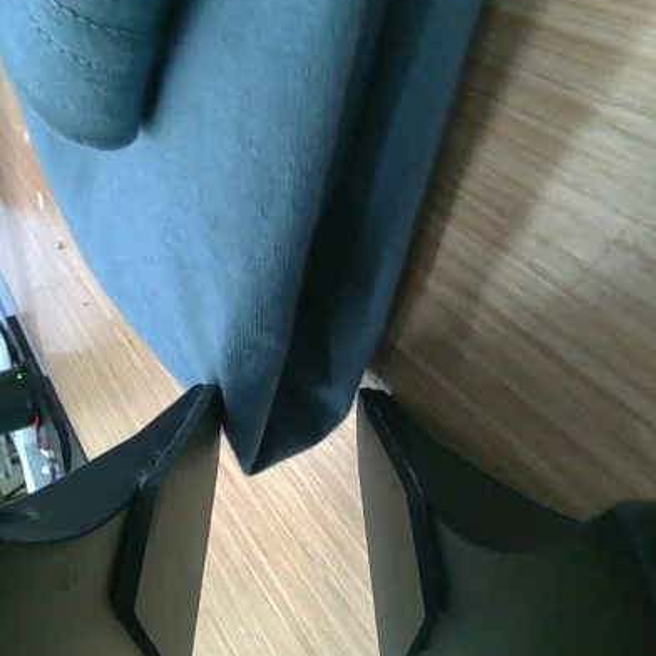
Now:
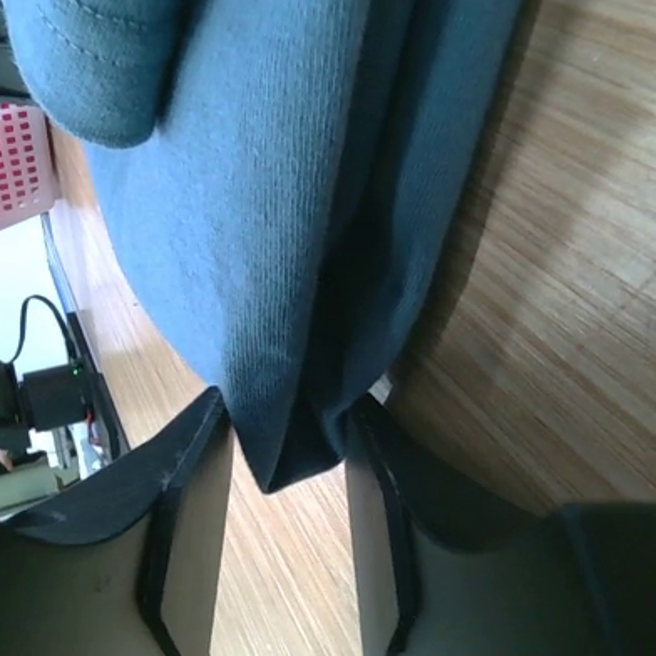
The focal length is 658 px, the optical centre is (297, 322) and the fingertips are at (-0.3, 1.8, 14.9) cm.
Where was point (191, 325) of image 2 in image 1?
[184, 316]
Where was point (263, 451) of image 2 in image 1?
[249, 436]
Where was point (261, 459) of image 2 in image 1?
[247, 445]
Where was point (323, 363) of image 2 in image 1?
[305, 348]
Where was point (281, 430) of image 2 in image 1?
[265, 415]
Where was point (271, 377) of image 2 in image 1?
[260, 363]
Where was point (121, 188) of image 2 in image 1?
[87, 188]
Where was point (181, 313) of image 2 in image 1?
[173, 305]
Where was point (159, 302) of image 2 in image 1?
[142, 296]
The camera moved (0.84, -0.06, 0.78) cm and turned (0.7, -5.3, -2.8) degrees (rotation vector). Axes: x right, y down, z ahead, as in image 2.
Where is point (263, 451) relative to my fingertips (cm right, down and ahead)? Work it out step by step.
Match in image 1: (249, 436)
Lens distortion: small
Corrected for the turn = (249, 436) rotated by (-0.7, 5.3, 2.8) degrees = (304, 443)
Parallax in x = 304 - 263 = 41 px
Pixels from centre = 304 - 297 = 7 px
Depth = (focal length × move right - pixels from centre × move ahead) / parallax = (658 × 0.84 - 7 × 0.78) / 41 = (552.72 - 5.46) / 41 = 547.26 / 41 = 13.3 cm
Right of the camera = (x - centre x) × depth / focal length = (263 - 297) × 13.3 / 658 = -0.7 cm
Down from the camera = (y - centre y) × depth / focal length = (451 - 322) × 13.3 / 658 = 2.6 cm
From the fingertips = (right, down, depth) - fingertips = (-0.7, 2.6, 13.3) - (-0.3, 1.8, 14.9) = (-0.4, 0.8, -1.6) cm
If I closed now, would that point be between the fingertips? yes
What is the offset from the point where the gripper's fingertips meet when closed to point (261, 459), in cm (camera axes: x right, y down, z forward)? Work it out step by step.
Match in image 1: (247, 445)
Lens distortion: small
Corrected for the turn = (247, 445) rotated by (-0.7, 5.3, 2.8) degrees = (302, 452)
Parallax in x = 302 - 261 = 41 px
Pixels from centre = 302 - 297 = 5 px
Depth = (focal length × move right - pixels from centre × move ahead) / parallax = (658 × 0.84 - 5 × 0.78) / 41 = (552.72 - 3.9) / 41 = 548.82 / 41 = 13.4 cm
Right of the camera = (x - centre x) × depth / focal length = (261 - 297) × 13.4 / 658 = -0.7 cm
Down from the camera = (y - centre y) × depth / focal length = (459 - 322) × 13.4 / 658 = 2.8 cm
From the fingertips = (right, down, depth) - fingertips = (-0.7, 2.8, 13.4) - (-0.3, 1.8, 14.9) = (-0.4, 1.0, -1.5) cm
If I closed now, would that point be between the fingertips? yes
